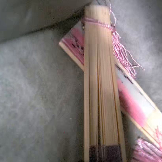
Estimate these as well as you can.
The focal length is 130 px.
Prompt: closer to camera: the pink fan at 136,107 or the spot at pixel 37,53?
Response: The spot at pixel 37,53

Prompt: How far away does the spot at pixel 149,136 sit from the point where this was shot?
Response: 10.2 centimetres

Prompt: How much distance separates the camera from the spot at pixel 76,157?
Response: 10.2 centimetres

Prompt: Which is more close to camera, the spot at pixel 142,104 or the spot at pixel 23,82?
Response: The spot at pixel 23,82

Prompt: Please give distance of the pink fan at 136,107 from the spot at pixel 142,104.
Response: 0.7 centimetres

